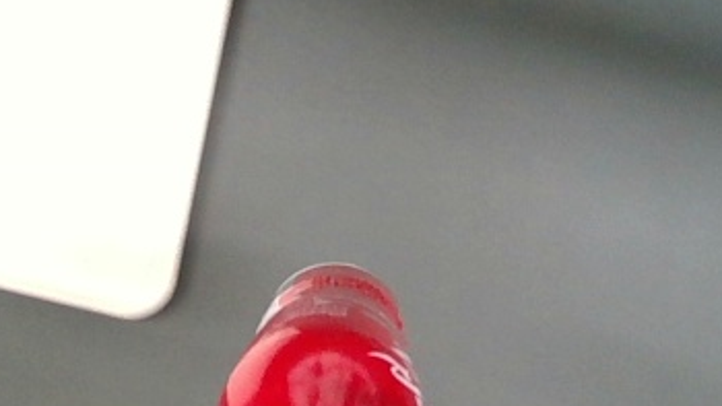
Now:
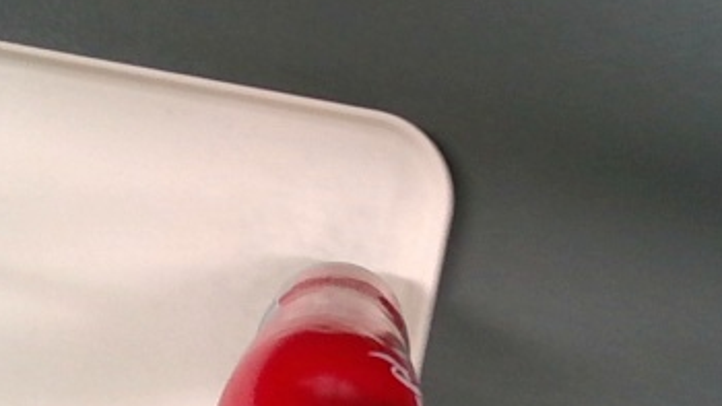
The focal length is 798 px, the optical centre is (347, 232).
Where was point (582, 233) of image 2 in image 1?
[305, 13]
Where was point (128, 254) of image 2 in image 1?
[31, 16]
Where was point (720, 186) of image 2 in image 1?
out of view
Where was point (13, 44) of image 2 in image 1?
out of view
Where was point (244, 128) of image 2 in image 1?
out of view
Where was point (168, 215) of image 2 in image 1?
out of view
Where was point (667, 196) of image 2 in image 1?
out of view
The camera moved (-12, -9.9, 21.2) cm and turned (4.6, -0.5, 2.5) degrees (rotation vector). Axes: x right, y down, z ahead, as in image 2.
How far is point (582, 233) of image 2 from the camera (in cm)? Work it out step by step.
Same point in image 1: (305, 13)
Lens distortion: small
With the camera's turn undone = (305, 13) rotated by (-4.6, 0.5, -2.5) degrees = (305, 82)
Shift in x = 305 - 582 = -277 px
Pixels from centre = 305 - 347 = -42 px
Depth = (focal length · move right - pixels from centre · move ahead) / shift = (798 · (-12) - (-42) · 21.2) / (-277) = (-9576 - (-890.4)) / (-277) = -8685.6 / (-277) = 31.4 cm
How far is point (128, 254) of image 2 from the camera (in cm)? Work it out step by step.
Same point in image 1: (31, 16)
Lens distortion: small
With the camera's turn undone = (31, 16) rotated by (-4.6, 0.5, -2.5) degrees = (37, 97)
Shift in y = 97 - 254 = -157 px
Pixels from centre = 97 - 232 = -135 px
Depth = (focal length · move down - pixels from centre · move ahead) / shift = (798 · (-9.9) - (-135) · 21.2) / (-157) = (-7900.2 - (-2862)) / (-157) = -5038.2 / (-157) = 32.1 cm
